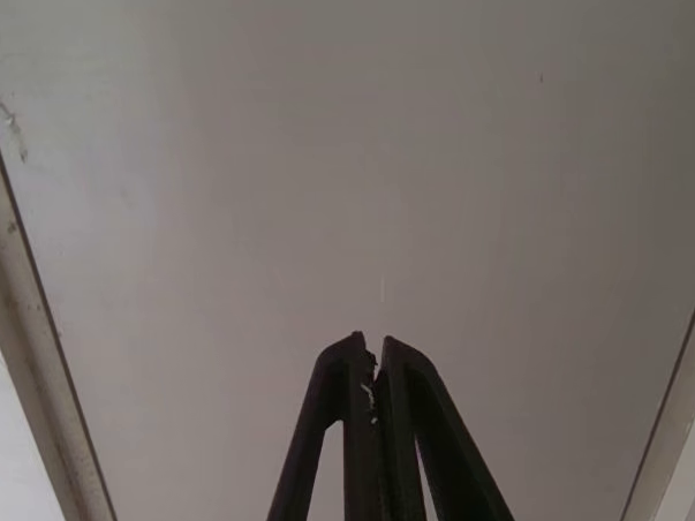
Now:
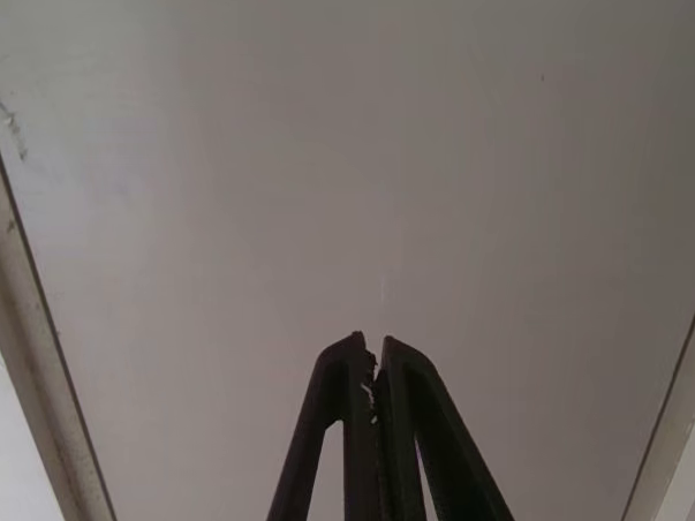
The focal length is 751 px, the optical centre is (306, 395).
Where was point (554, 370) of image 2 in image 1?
[554, 370]
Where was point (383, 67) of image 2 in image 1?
[382, 68]
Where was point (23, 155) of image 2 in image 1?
[24, 155]
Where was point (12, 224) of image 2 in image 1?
[13, 225]
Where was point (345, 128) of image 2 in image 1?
[344, 129]
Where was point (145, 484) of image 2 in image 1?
[146, 484]
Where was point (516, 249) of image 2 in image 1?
[516, 249]
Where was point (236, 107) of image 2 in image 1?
[236, 108]
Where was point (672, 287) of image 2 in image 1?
[671, 287]
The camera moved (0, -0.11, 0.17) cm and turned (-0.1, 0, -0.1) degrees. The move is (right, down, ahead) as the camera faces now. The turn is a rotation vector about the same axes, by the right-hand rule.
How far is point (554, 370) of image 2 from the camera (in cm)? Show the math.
Same point in image 1: (554, 370)
Lens distortion: small
Without the rotation = (554, 370) rotated by (0.1, 0, 0.1) degrees = (554, 369)
Parallax in y = 369 - 370 = -1 px, too small to triangulate
Depth by eye ≈ 61.1 cm
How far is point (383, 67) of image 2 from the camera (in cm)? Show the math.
Same point in image 1: (382, 68)
Lens distortion: small
Without the rotation = (382, 68) rotated by (0.1, 0, 0.1) degrees = (383, 67)
Parallax in x = 383 - 383 = 0 px, too small to triangulate
Depth by eye ≈ 46.1 cm
